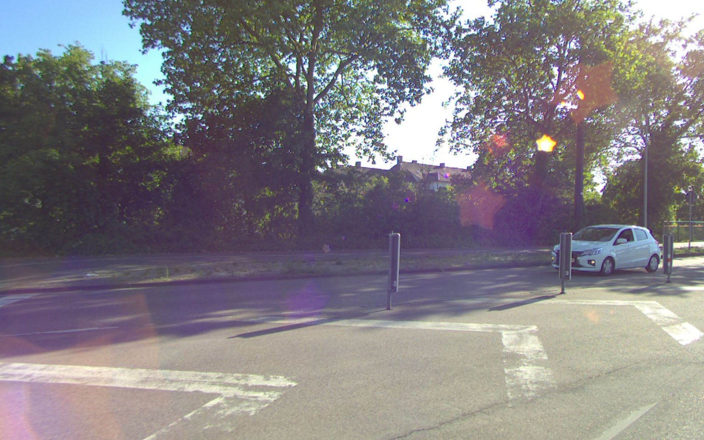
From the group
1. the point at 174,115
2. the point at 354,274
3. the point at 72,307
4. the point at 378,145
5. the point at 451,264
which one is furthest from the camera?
the point at 378,145

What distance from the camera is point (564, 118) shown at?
1137 inches

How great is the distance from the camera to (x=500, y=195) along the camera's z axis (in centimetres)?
2384

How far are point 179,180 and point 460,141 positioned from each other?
13684mm

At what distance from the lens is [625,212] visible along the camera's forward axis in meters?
31.3

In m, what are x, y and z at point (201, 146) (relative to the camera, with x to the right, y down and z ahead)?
(-6.22, -2.92, 19.31)

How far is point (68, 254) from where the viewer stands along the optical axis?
15782 mm

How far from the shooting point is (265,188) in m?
19.1

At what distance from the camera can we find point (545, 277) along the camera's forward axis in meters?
12.3

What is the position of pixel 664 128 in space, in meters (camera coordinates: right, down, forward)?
(19.99, -5.62, 29.33)

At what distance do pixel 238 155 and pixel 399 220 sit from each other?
309 inches

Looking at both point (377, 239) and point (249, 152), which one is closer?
point (249, 152)

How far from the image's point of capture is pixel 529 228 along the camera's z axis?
24838 mm

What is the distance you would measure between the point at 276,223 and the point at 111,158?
768cm

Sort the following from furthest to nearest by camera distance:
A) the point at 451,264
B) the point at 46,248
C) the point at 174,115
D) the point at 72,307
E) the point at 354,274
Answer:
the point at 174,115 → the point at 46,248 → the point at 451,264 → the point at 354,274 → the point at 72,307

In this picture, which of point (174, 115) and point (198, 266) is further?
point (174, 115)

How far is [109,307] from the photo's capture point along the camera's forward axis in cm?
807

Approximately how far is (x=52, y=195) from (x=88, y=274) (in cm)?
608

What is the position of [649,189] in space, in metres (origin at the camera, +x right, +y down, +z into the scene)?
(19.83, -1.93, 30.59)

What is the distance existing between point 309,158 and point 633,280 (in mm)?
11834

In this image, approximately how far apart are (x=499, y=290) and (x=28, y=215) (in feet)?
52.9

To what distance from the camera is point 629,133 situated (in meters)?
31.7

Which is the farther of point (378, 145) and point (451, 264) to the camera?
point (378, 145)
